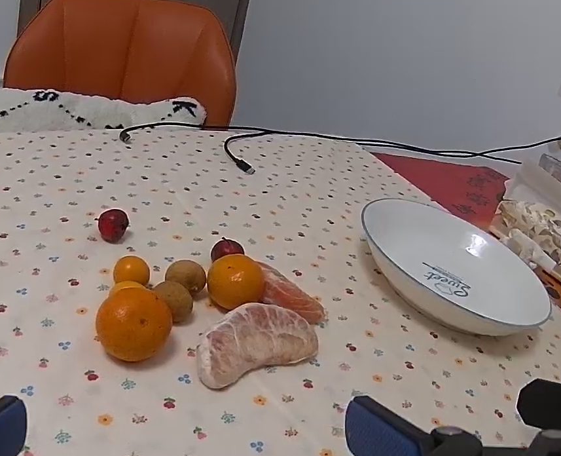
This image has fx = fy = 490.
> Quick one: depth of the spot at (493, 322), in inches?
13.9
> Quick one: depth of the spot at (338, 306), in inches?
14.8
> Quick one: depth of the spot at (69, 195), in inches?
16.3
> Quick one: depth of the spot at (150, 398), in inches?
9.6
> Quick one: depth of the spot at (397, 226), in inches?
19.5
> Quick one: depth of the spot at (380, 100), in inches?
54.4
